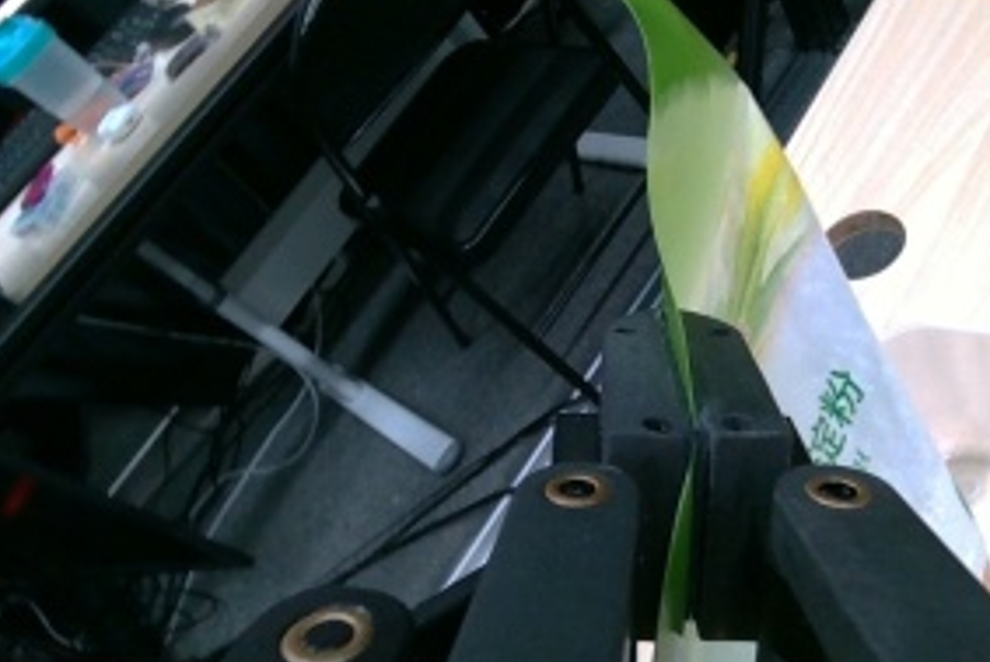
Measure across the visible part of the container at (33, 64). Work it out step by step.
Actual span ≈ 8.0 cm
Edges: (29, 96), (71, 49)
Apparent span = sqrt((71 - 29)^2 + (96 - 49)^2) = 63 px
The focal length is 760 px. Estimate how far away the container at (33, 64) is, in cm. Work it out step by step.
Distance = focal length * actual span / apparent span = 760 * 8.0 / 63 = 96.5 cm
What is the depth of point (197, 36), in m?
1.03
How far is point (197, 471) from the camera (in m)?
1.90
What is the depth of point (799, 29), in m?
1.57
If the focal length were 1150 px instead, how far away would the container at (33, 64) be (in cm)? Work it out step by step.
Distance = focal length * actual span / apparent span = 1150 * 8.0 / 63 = 146.0 cm
